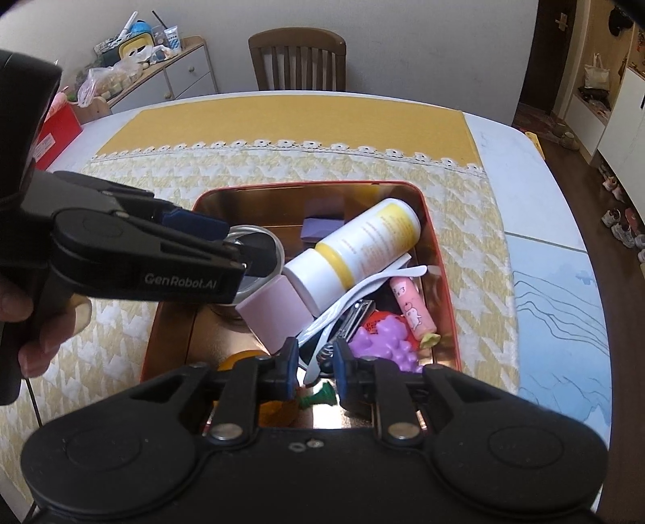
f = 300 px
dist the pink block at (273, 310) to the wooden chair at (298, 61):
110 centimetres
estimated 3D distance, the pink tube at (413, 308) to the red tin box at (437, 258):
4 centimetres
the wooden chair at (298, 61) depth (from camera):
92 centimetres
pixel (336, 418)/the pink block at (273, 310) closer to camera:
pixel (336, 418)
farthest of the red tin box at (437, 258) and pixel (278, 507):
the red tin box at (437, 258)
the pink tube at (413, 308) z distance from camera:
20 centimetres
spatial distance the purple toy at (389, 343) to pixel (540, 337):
16 centimetres
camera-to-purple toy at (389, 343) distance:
16 centimetres
